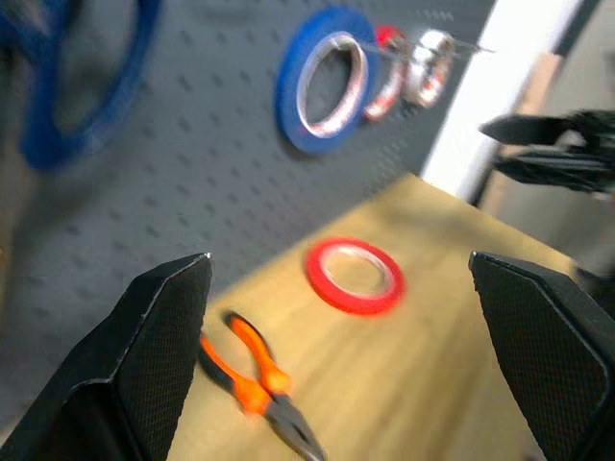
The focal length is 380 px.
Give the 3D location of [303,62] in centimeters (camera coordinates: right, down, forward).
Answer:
(-0.2, -12.1, 26.8)

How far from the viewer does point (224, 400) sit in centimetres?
28.5

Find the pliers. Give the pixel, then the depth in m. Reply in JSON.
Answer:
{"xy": [257, 386], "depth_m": 0.288}

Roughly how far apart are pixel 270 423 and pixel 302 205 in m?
0.21

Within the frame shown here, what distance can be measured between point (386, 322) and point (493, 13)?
481 millimetres

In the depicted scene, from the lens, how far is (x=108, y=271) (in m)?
0.24

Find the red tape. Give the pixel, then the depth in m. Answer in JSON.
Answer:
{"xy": [353, 275], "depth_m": 0.425}

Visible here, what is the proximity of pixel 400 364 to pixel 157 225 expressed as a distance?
24.5 cm

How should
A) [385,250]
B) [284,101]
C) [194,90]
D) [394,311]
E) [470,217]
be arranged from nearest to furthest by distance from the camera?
[194,90] → [284,101] → [394,311] → [385,250] → [470,217]

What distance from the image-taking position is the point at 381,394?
0.32 metres

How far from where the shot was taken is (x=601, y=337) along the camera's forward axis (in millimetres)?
62

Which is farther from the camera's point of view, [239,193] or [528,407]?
[239,193]

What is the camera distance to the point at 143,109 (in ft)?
0.67

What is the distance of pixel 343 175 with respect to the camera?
442mm

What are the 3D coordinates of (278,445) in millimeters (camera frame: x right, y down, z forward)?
(-20, 154, 269)

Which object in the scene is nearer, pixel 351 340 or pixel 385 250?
pixel 351 340

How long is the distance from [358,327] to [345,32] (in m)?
0.26

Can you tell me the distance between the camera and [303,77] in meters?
0.28

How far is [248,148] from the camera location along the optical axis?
0.29 meters
